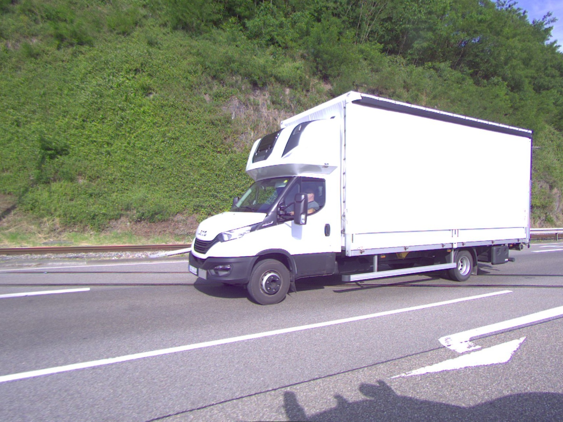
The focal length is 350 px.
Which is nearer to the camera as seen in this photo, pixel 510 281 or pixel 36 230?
pixel 510 281

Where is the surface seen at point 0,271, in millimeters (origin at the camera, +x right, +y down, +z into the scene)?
(-6921, 1426, 8543)

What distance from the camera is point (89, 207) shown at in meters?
16.7

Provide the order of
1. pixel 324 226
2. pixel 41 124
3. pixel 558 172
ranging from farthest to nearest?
1. pixel 558 172
2. pixel 41 124
3. pixel 324 226

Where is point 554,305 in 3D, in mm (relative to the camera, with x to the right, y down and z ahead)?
(4700, 1570, 5932)

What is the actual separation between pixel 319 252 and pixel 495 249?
19.3 ft

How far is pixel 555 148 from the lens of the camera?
42.0 metres

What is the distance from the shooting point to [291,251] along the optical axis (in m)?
5.92

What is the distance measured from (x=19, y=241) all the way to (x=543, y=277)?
18.4 metres

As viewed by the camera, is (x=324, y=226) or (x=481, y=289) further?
(x=481, y=289)

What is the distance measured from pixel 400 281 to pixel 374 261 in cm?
116

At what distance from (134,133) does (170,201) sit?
6.58m

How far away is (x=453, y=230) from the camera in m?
7.73

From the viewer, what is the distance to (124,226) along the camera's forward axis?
16.5 metres

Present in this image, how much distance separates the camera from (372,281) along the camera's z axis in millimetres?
7868

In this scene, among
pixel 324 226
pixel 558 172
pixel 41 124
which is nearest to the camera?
pixel 324 226

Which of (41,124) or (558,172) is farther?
(558,172)

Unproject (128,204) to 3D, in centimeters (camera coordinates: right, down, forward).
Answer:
(-769, -29, 1742)

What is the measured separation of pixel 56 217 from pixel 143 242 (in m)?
4.18

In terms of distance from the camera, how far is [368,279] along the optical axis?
26.8 feet

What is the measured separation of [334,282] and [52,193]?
15.7 metres

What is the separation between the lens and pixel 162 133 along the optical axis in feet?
74.6

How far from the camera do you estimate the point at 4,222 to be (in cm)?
1524
